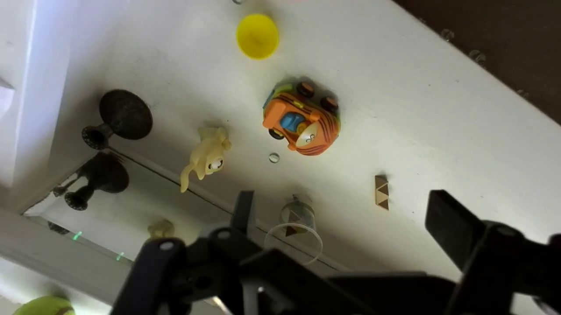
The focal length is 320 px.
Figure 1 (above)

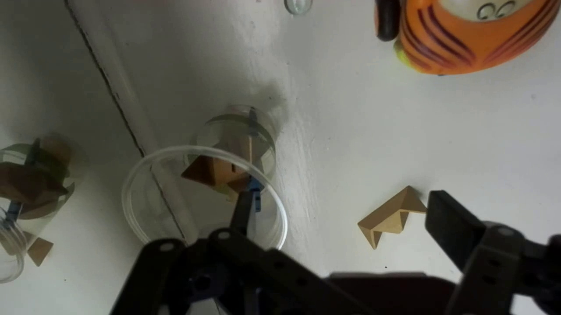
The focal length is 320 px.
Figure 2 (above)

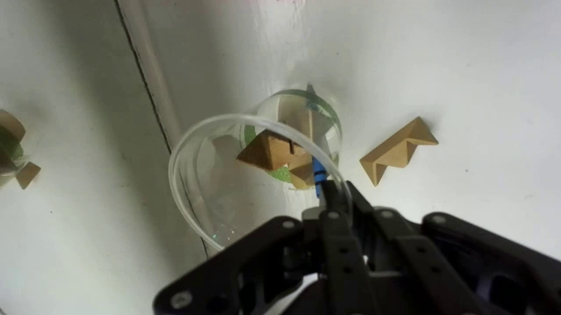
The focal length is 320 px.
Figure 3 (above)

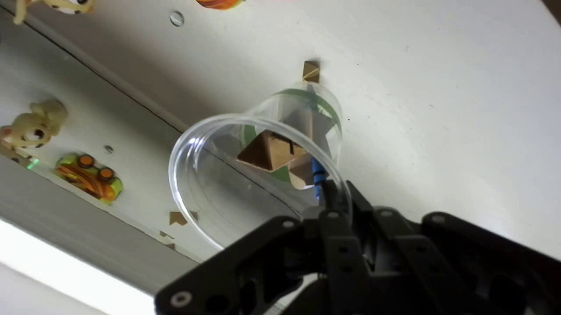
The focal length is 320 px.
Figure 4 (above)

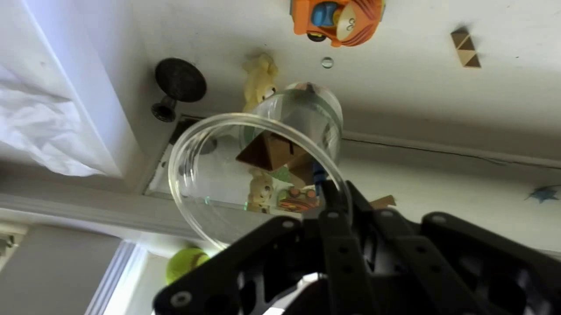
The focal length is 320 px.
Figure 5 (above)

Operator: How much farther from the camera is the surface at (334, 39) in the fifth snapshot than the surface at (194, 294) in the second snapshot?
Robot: 311 mm
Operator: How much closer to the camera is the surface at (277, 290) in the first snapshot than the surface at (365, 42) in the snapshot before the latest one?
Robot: 320 mm
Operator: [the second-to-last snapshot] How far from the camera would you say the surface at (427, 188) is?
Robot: 533 mm
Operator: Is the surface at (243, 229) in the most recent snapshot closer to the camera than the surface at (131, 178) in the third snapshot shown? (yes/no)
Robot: yes
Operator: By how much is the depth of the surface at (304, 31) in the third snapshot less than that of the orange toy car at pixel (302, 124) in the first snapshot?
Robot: 225 mm
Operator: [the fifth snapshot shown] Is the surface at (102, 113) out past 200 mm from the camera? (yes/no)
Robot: yes
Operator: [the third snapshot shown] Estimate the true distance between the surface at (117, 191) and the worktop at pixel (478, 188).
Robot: 367 mm
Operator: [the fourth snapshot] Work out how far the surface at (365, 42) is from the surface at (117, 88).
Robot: 391 mm
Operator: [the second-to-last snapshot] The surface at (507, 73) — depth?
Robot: 393 mm
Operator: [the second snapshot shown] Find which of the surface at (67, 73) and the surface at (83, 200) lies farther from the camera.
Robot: the surface at (83, 200)
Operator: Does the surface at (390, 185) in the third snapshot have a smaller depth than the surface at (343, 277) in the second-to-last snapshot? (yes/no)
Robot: no
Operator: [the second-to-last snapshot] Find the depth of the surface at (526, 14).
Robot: 351 mm
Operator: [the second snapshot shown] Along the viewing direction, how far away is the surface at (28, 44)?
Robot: 249 mm
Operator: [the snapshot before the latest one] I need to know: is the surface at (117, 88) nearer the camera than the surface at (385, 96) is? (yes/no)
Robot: no
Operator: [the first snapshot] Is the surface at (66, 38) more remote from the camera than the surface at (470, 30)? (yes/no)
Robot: no
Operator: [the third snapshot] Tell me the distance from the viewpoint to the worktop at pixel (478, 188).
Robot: 281 mm
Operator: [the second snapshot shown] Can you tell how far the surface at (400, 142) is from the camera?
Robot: 254 mm
